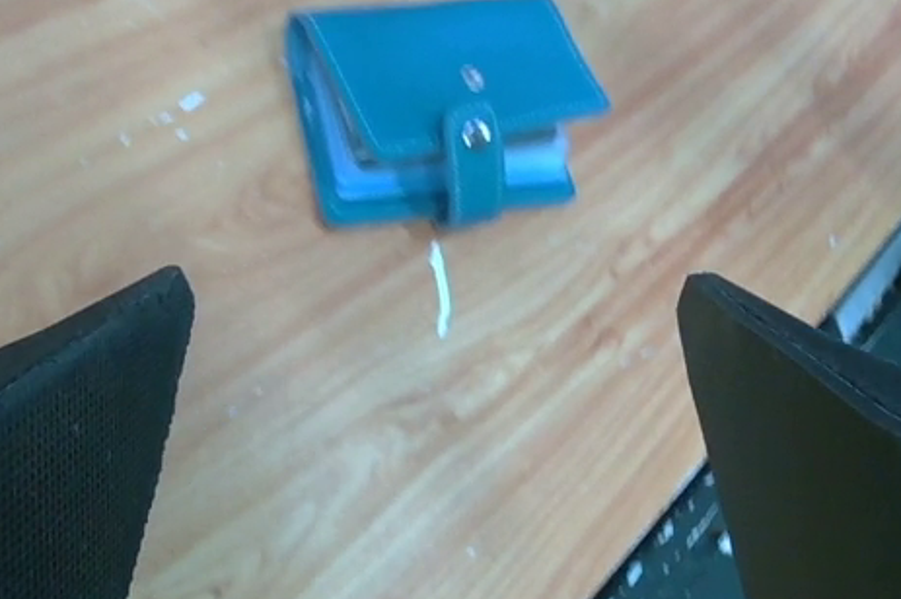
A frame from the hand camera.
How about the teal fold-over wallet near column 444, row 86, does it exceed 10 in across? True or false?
false
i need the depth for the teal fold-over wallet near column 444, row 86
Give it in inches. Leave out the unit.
11.6
